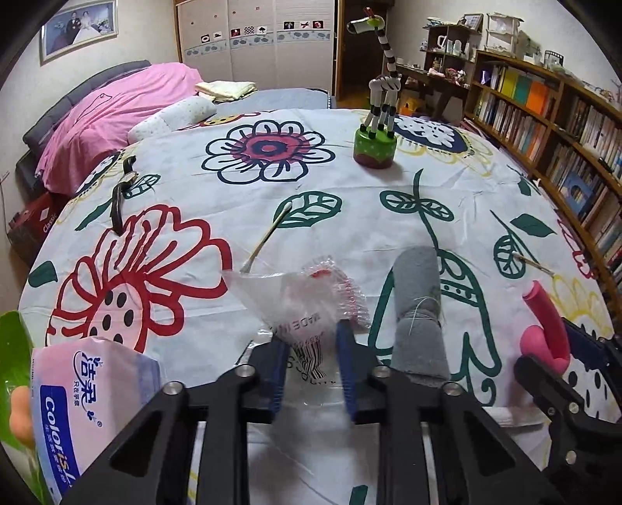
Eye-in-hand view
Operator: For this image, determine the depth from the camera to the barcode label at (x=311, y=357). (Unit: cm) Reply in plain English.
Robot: The camera is 11.0 centimeters from the barcode label at (x=311, y=357).
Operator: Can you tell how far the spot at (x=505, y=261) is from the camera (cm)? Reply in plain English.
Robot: The camera is 16.1 centimeters from the spot at (x=505, y=261).
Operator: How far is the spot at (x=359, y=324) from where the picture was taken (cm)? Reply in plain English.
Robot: About 12.8 centimeters.
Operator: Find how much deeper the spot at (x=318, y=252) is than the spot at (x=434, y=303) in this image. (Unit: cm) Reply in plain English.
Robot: Roughly 4.3 centimeters farther from the camera.
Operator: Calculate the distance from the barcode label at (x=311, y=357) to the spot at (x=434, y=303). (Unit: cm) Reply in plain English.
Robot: 7.2 centimeters
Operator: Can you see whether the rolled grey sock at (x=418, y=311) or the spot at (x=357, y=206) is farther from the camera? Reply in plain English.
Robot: The spot at (x=357, y=206), it's more distant.
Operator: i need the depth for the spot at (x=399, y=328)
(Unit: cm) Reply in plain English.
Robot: Close to 11.6 centimeters.
